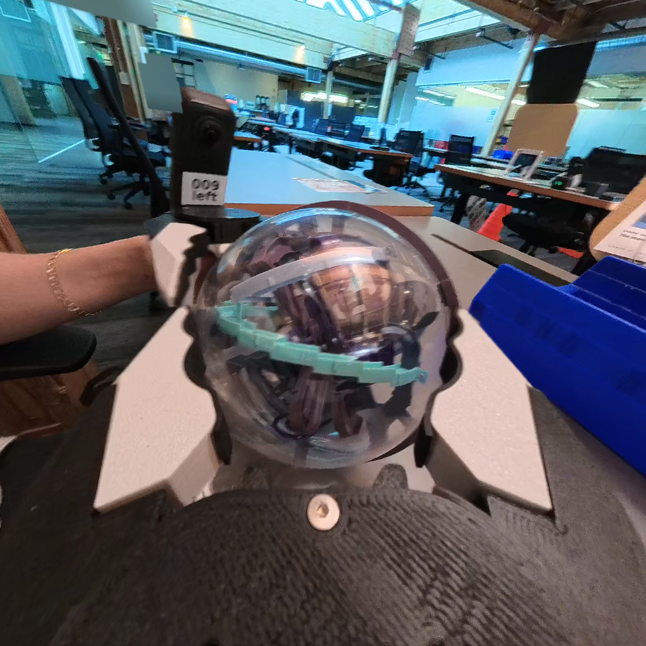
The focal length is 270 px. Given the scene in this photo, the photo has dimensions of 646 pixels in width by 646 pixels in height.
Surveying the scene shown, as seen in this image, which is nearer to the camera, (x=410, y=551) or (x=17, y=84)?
(x=410, y=551)

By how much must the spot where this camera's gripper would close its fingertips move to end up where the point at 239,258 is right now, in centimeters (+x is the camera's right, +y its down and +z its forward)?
(-4.3, -1.8, -1.5)

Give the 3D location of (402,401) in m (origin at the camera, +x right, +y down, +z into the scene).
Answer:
(0.038, 0.037, 0.129)

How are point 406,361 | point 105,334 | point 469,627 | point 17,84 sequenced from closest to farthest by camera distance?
point 469,627 < point 406,361 < point 105,334 < point 17,84

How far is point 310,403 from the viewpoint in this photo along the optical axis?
123mm

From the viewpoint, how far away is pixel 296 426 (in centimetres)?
12.6

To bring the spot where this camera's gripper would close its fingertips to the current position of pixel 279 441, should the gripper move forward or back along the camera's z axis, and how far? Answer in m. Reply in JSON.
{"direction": "back", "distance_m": 0.023}

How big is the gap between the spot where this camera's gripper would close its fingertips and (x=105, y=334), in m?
1.539

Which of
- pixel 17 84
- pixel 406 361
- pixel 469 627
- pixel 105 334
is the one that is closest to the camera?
pixel 469 627

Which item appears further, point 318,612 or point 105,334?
point 105,334

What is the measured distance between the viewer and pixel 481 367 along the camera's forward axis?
8.8 cm

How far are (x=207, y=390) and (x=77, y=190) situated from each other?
4.202 metres

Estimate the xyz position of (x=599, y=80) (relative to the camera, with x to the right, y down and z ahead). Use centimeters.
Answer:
(499.8, -437.2, 489.5)

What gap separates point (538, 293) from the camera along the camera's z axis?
258 millimetres

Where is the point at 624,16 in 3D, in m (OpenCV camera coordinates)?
(5.147, -5.227, 4.630)

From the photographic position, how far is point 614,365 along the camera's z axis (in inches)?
8.61

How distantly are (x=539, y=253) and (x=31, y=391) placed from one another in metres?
3.693

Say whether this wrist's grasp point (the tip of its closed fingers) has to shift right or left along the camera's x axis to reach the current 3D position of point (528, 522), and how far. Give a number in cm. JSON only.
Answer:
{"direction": "right", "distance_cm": 3.9}

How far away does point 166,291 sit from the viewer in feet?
0.427

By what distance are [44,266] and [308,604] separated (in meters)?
0.348

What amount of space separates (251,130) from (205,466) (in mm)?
5788

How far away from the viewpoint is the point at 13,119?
3959 millimetres

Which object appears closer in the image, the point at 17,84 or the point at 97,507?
the point at 97,507

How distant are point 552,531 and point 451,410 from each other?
0.028 metres

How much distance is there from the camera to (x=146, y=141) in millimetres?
3315

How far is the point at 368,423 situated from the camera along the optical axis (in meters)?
0.128

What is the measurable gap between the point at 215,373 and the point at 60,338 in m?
0.320
